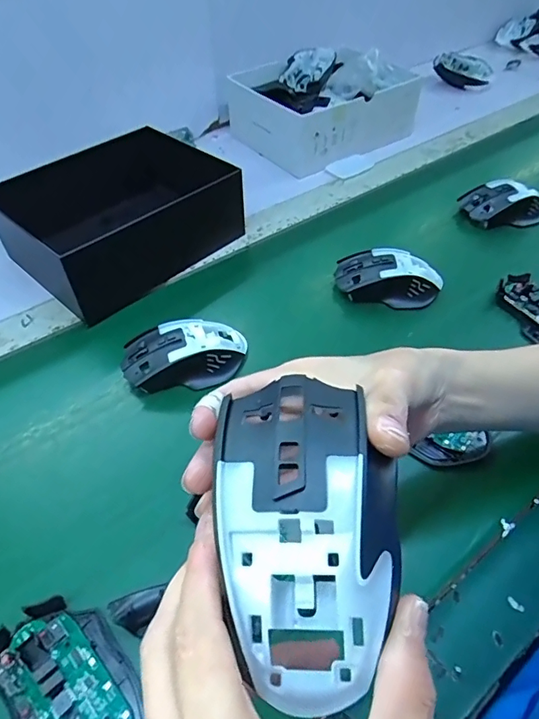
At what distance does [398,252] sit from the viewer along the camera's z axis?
0.504 m

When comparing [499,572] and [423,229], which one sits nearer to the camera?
[499,572]

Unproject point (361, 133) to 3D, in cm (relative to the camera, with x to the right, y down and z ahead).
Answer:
(13.8, -33.9, 70.5)

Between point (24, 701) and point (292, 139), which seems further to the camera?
point (292, 139)

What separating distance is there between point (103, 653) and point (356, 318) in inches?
14.66

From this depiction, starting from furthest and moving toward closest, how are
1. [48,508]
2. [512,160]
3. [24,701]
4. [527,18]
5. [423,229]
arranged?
[527,18] → [512,160] → [423,229] → [48,508] → [24,701]

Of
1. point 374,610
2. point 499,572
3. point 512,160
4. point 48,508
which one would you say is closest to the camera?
point 374,610

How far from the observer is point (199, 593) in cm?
15.3

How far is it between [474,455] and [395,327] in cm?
17.3

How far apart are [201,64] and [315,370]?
69.6 centimetres

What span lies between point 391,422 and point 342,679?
86 millimetres

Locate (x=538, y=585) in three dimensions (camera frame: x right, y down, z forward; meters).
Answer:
(0.185, 0.155, 0.323)

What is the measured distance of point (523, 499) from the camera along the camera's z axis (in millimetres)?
383

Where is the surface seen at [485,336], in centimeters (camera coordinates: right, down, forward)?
(22.5, -2.4, 48.8)

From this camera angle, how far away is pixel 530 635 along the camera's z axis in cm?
30.5

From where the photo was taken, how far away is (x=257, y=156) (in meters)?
0.745

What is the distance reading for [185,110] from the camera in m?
0.760

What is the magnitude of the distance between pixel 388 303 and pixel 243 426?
13.89 inches

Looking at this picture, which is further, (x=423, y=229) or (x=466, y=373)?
(x=423, y=229)

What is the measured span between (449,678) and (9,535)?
33.7 centimetres

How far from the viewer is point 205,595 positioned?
15.3 cm

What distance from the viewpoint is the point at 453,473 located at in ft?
1.263

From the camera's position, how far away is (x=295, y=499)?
15.8cm
